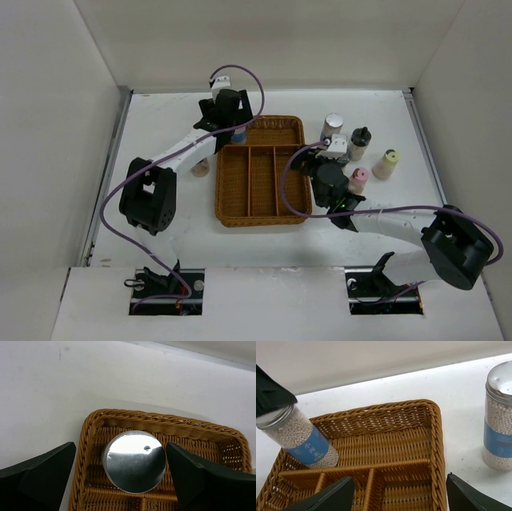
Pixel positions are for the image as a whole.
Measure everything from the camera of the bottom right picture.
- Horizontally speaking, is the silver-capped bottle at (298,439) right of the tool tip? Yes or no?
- No
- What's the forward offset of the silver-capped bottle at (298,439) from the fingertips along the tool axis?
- 14 centimetres
